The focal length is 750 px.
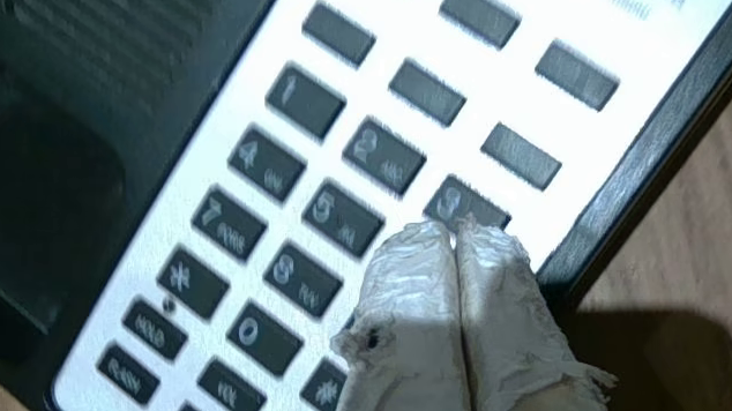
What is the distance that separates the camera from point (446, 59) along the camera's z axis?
14.4 centimetres

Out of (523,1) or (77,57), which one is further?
(77,57)

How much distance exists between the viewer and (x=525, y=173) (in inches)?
5.45

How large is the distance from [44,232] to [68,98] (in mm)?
31

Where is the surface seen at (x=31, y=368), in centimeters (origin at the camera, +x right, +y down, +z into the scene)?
(-7.4, 3.6, 16.5)

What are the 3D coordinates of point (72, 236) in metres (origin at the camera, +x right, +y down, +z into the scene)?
(-0.065, 0.007, 0.170)

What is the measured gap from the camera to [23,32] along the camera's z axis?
169 mm

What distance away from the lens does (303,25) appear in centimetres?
15.1

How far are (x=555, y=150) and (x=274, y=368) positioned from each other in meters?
0.068

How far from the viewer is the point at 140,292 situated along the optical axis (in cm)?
15.8

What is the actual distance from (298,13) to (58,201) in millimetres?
69

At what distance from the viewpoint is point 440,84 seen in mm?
144

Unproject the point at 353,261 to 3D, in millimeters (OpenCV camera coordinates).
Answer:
(-2, 11, 146)

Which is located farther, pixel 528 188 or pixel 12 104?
pixel 12 104

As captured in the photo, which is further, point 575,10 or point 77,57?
point 77,57

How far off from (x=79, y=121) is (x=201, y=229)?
0.128 feet

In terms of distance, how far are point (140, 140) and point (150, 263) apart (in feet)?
0.084

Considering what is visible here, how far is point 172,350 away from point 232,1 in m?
0.071

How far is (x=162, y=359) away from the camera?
15.6 centimetres

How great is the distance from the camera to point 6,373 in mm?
166

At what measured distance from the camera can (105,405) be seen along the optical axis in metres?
0.159
